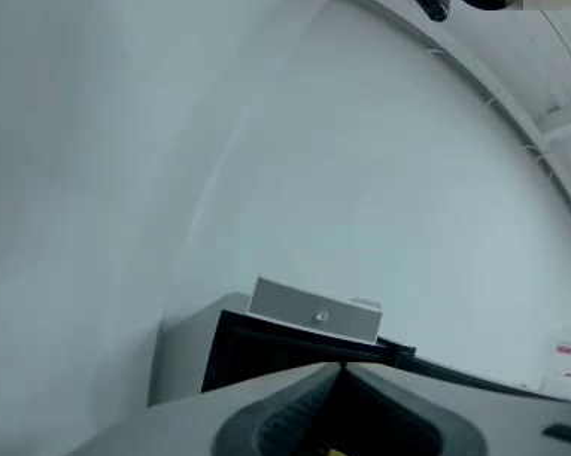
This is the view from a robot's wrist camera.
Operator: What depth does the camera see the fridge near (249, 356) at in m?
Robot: Roughly 0.349m
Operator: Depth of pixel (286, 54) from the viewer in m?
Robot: Roughly 0.862m
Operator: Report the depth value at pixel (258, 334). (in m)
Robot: Roughly 0.354m
